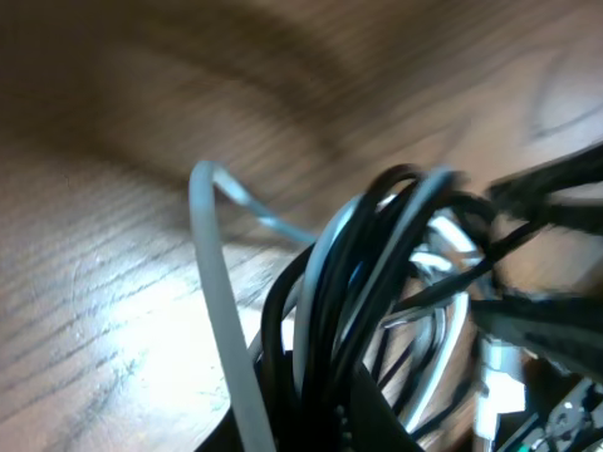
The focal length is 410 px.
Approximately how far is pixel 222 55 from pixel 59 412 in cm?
16.2

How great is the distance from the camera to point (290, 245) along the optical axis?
199 millimetres

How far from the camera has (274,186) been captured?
0.621 ft

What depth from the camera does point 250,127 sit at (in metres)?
0.179

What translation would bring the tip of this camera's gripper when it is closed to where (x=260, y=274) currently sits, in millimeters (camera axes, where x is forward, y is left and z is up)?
(100, 21, 11)

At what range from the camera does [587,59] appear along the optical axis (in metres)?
0.262

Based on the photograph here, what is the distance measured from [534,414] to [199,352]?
243mm

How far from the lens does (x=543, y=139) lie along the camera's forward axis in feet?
0.852

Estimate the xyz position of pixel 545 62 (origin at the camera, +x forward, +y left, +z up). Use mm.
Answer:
(246, -151, 102)

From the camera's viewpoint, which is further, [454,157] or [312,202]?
[454,157]

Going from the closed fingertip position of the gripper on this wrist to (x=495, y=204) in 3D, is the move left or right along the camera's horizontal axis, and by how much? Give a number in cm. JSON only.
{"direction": "right", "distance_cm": 7.6}

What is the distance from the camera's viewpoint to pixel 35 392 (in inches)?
6.49

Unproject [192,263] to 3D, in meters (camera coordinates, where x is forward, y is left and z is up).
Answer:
(0.180, 0.047, -0.016)

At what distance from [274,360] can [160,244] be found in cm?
10.7

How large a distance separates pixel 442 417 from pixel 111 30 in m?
0.286

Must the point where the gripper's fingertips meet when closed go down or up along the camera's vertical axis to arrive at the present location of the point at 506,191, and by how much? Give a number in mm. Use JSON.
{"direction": "up", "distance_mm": 47}

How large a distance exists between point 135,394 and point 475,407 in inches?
8.94

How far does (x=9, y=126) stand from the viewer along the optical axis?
0.471ft

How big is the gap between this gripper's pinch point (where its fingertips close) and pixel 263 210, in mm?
105

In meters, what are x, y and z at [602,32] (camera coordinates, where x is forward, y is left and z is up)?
(0.262, -0.200, 0.129)

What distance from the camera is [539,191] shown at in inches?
5.77

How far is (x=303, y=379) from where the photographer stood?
0.265 feet

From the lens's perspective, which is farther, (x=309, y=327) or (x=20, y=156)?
(x=20, y=156)

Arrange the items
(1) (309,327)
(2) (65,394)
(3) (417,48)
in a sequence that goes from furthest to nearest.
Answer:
(3) (417,48)
(2) (65,394)
(1) (309,327)

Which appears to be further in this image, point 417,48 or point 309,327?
point 417,48

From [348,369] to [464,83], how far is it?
0.197 m

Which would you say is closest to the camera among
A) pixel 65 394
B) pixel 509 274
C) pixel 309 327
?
pixel 309 327
